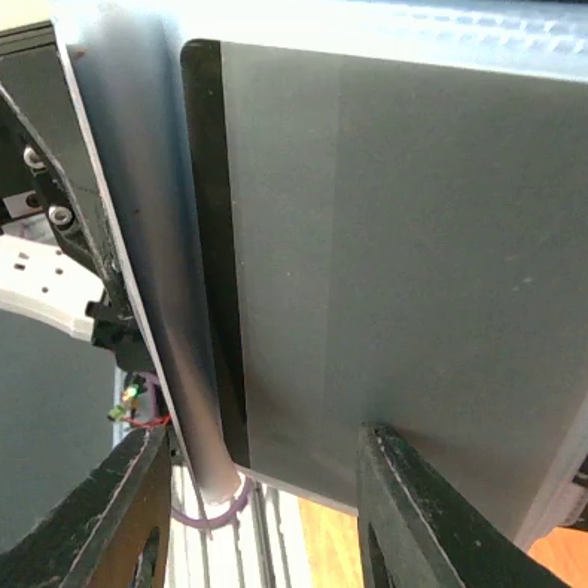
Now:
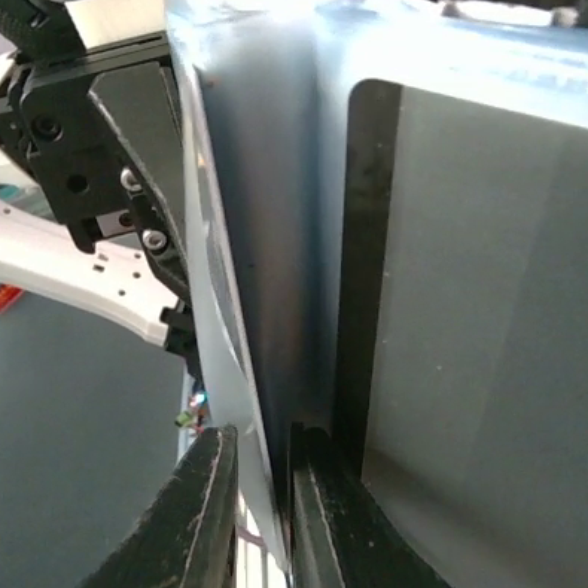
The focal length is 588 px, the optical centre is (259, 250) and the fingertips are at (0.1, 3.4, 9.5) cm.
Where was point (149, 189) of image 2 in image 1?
[50, 164]
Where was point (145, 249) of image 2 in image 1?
[52, 225]
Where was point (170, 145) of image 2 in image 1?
[68, 122]
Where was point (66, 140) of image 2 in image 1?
out of view
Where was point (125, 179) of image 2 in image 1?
[28, 157]
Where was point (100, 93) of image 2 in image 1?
out of view
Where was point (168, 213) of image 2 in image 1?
[67, 183]
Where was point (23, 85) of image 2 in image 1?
out of view
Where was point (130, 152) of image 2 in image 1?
[29, 129]
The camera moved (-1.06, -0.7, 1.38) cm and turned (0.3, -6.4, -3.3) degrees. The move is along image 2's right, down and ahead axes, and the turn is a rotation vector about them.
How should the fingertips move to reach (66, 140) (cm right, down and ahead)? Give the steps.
Same point in image 1: out of view, so can't triangulate
Depth by eye ≈ 16.2 cm
Right of the camera = (x - centre x) × depth / focal length = (66 - 259) × 16.2 / 588 = -5.3 cm
Down from the camera = (y - centre y) × depth / focal length = (140 - 250) × 16.2 / 588 = -3.0 cm
From the fingertips = (right, down, depth) - fingertips = (-5.3, -3.0, 16.2) - (0.1, 3.4, 9.5) = (-5.4, -6.4, 6.7) cm
If I closed now, would that point be between the fingertips? no
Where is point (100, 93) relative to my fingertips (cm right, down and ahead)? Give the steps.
Same point in image 1: out of view, so can't triangulate
Depth by eye ≈ 14.4 cm
Right of the camera = (x - centre x) × depth / focal length = (100 - 259) × 14.4 / 588 = -3.9 cm
Down from the camera = (y - centre y) × depth / focal length = (93 - 250) × 14.4 / 588 = -3.8 cm
From the fingertips = (right, down, depth) - fingertips = (-3.9, -3.8, 14.4) - (0.1, 3.4, 9.5) = (-4.0, -7.2, 4.9) cm
If I closed now, would that point be between the fingertips? no
